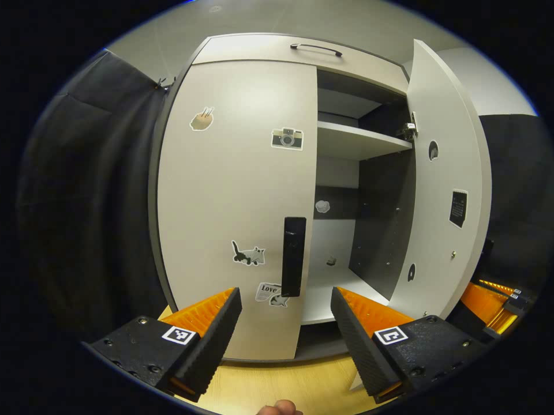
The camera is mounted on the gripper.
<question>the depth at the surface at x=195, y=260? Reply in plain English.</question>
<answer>It's roughly 26.0 centimetres from the lens.</answer>
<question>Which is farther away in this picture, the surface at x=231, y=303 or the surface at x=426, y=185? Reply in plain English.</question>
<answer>The surface at x=426, y=185 sits farther back.</answer>
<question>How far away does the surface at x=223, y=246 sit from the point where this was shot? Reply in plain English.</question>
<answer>Somewhere near 26.3 centimetres.</answer>
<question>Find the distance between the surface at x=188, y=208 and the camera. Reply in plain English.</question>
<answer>25.1 centimetres from the camera.</answer>
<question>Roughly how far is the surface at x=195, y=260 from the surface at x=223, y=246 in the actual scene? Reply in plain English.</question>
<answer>Just about 5.5 centimetres.</answer>
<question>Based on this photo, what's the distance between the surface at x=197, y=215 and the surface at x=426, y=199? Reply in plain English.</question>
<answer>Looks like 41.1 centimetres.</answer>
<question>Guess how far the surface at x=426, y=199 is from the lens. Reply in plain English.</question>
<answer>Estimated at 27.6 centimetres.</answer>
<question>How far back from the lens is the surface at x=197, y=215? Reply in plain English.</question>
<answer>Roughly 25.3 centimetres.</answer>
